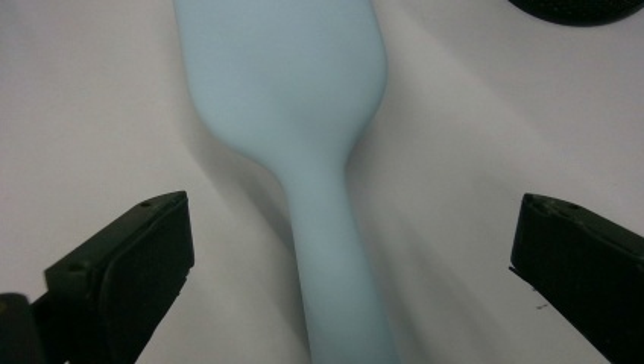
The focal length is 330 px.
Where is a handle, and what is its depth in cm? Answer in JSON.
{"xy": [347, 325], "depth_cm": 9.6}
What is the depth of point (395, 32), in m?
0.155
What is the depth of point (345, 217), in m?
0.105
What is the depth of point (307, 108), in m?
0.106
